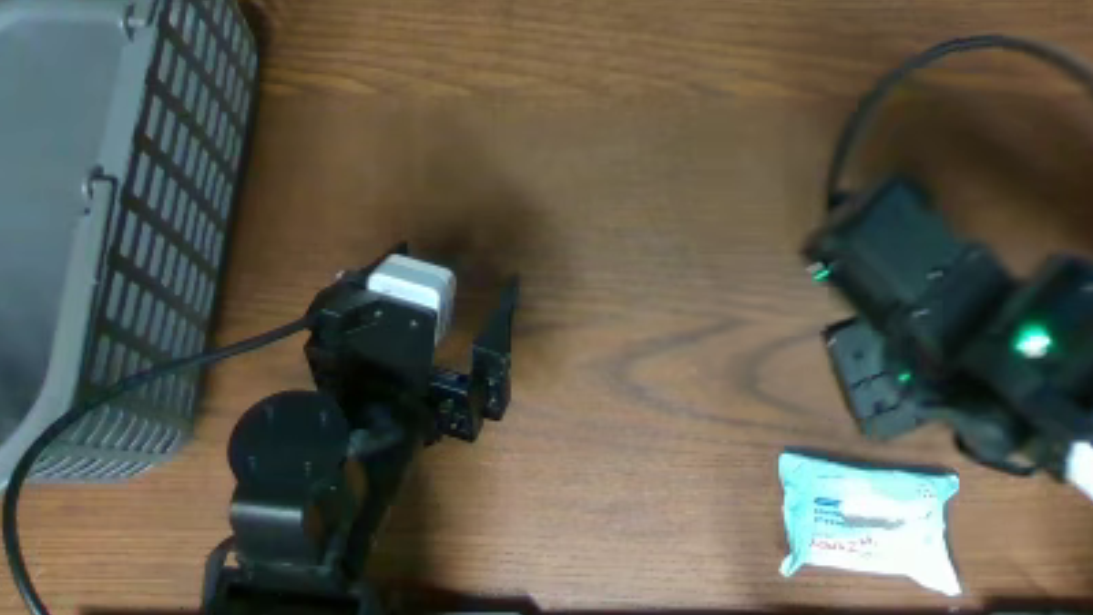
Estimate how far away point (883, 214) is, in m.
0.560
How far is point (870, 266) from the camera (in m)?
0.566
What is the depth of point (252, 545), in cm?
60.7
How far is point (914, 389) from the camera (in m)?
0.630
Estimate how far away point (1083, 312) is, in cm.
50.5
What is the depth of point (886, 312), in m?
0.579
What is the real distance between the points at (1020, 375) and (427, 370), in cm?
36.0
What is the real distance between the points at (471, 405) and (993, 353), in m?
0.330
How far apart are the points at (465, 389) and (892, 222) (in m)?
0.281
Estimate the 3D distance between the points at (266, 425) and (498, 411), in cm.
17.3
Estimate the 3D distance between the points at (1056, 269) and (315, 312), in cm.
43.0
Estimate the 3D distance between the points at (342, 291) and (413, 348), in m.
0.058
